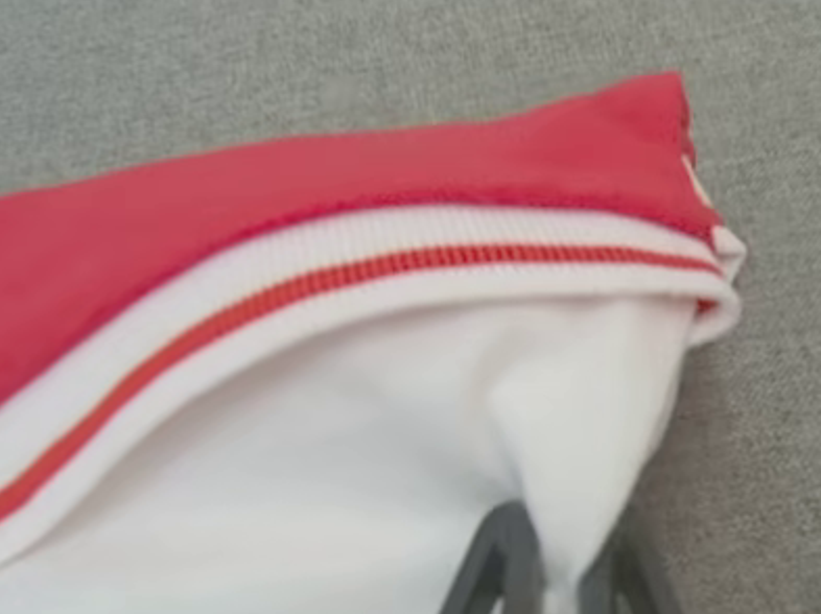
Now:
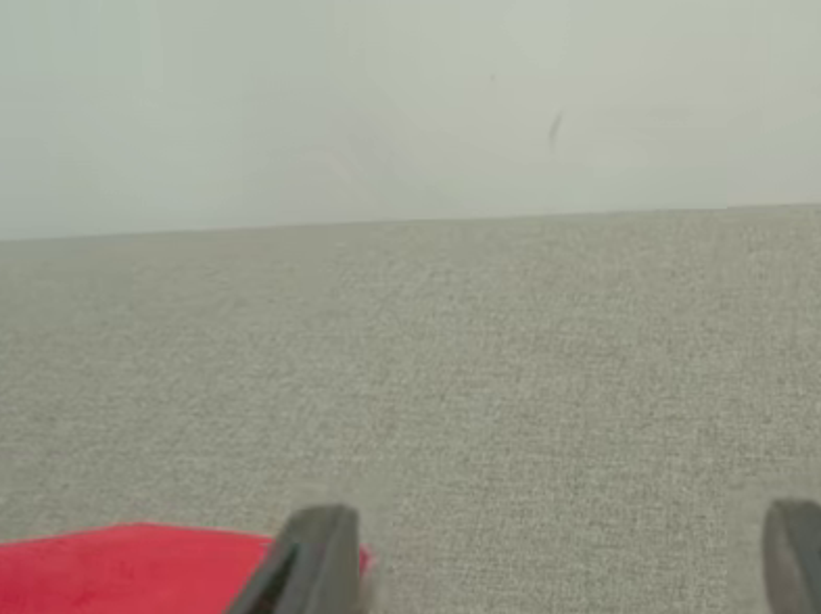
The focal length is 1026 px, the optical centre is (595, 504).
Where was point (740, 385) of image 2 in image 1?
out of view
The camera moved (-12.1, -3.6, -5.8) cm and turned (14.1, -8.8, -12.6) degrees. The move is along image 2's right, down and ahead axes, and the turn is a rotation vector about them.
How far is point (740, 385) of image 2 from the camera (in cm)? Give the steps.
Same point in image 1: out of view, so can't triangulate
Estimated depth ~ 31.9 cm
